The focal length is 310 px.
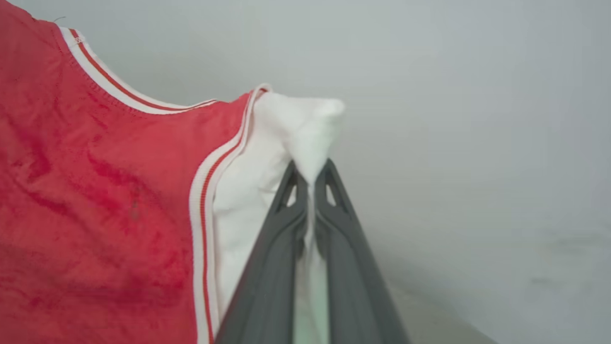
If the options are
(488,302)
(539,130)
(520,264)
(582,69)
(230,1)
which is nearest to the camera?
(582,69)

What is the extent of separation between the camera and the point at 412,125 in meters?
0.435

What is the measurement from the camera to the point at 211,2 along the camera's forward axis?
43.8 cm

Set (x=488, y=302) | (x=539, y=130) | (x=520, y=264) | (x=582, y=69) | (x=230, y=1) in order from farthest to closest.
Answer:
(x=488, y=302), (x=520, y=264), (x=230, y=1), (x=539, y=130), (x=582, y=69)

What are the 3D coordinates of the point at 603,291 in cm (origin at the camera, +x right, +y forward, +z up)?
(46.1, 46.5, -18.6)

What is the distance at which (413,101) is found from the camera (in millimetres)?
416

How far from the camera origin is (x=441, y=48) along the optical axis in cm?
37.0

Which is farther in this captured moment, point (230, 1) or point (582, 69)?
point (230, 1)

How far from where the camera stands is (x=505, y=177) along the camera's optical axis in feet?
1.402

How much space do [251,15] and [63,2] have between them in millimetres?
401

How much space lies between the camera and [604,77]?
1.072 feet

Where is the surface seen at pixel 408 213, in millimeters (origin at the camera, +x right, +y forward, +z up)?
(171, 516, -68)

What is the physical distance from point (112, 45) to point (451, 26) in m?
0.570

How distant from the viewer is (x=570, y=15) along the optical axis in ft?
1.010

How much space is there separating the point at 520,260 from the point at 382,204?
0.232 metres

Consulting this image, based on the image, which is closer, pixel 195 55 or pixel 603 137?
pixel 603 137

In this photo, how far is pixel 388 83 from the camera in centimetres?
41.4

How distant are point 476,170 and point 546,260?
0.195 m

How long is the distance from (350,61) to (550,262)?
434 millimetres

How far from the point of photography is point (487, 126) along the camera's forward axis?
0.399 m

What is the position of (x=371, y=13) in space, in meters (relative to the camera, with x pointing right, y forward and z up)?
(0.083, 0.376, 0.201)

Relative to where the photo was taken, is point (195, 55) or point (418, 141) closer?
point (418, 141)

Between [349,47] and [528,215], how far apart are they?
0.355 meters
